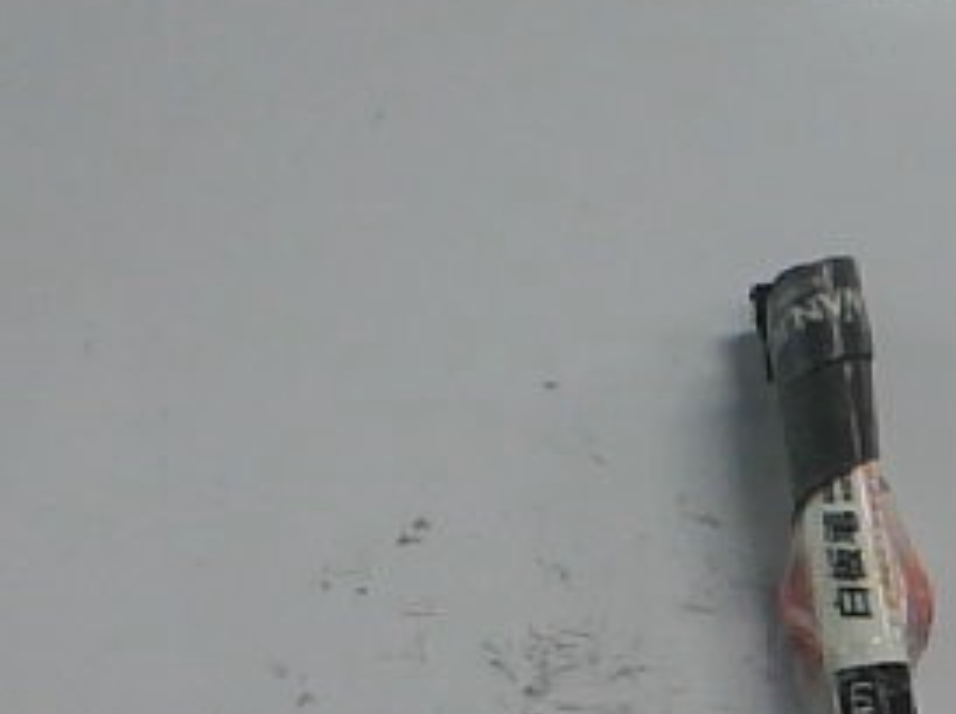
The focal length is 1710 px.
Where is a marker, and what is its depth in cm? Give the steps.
Position in the image: (852, 593)
Edge pixels: (795, 642), (928, 611)
Size in pixels = √((928 − 795)² + (642 − 611)²) = 137 px
True size ≈ 2.6 cm
Depth = focal length × true size / size in pixels = 1710 × 2.6 / 137 = 32.5 cm
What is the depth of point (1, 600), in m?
0.34
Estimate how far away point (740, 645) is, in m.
0.34
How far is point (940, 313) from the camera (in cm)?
35.4
